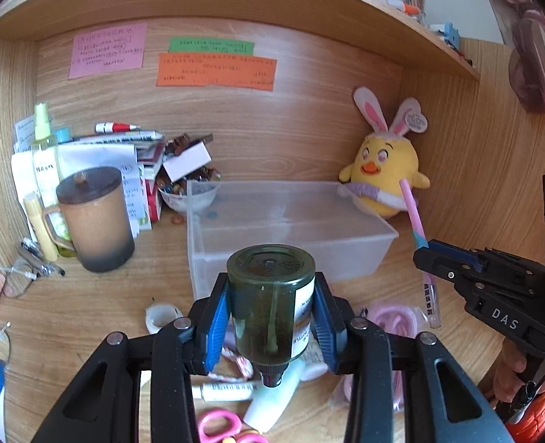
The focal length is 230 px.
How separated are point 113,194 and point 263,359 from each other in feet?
0.744

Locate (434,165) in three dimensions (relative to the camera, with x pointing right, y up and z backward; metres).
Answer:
(0.339, 0.116, -0.395)

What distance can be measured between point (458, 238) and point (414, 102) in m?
0.304

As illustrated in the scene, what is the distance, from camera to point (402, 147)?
1.272 feet

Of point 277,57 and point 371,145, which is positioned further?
point 371,145

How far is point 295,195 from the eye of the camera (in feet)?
1.246

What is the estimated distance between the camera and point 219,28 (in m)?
0.286

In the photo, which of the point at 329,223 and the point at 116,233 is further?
the point at 329,223

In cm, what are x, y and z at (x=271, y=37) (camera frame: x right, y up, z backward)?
(-0.2, 32.7, -32.0)

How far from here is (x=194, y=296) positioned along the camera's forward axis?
0.219m

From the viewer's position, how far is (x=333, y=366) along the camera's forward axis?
65mm

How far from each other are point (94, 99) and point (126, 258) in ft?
0.938

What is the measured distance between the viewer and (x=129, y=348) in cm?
6.3

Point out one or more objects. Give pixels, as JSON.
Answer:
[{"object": "clear rectangular plastic bin", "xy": [291, 233]}, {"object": "dark green glass pump bottle", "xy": [271, 305]}]

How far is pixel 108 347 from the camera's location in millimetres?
55

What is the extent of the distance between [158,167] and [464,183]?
1.765 ft

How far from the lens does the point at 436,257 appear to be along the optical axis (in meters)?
0.146

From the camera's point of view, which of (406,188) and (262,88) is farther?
(262,88)
